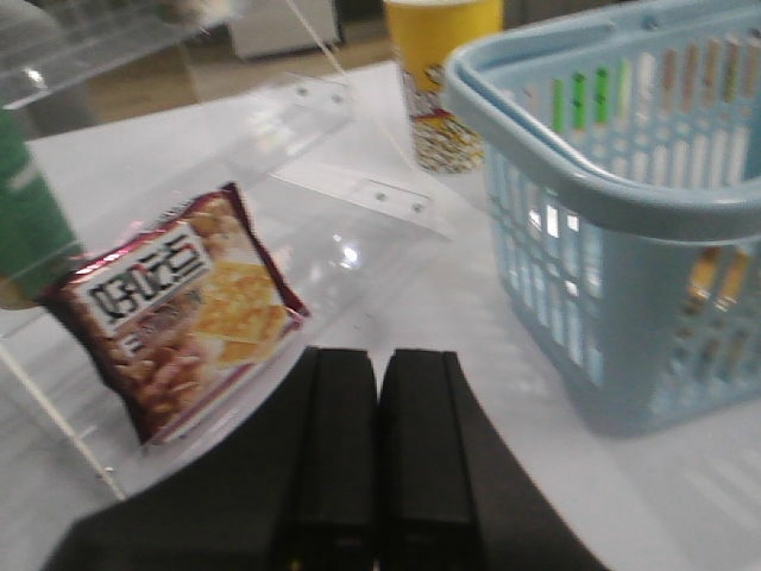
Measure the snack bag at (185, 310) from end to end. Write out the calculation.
Physical size ≈ 13.3 cm
Edges: (100, 371), (267, 253)
Size in the image = √((267 - 100)² + (371 - 253)²) = 204 px
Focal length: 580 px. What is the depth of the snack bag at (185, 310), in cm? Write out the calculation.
Distance = focal length × physical size / size in the image = 580 × 13.3 / 204 = 37.8 cm
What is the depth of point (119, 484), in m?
0.370
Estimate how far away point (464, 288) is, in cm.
48.6
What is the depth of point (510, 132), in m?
0.297
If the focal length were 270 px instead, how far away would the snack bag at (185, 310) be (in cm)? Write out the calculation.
Distance = focal length × physical size / size in the image = 270 × 13.3 / 204 = 17.6 cm
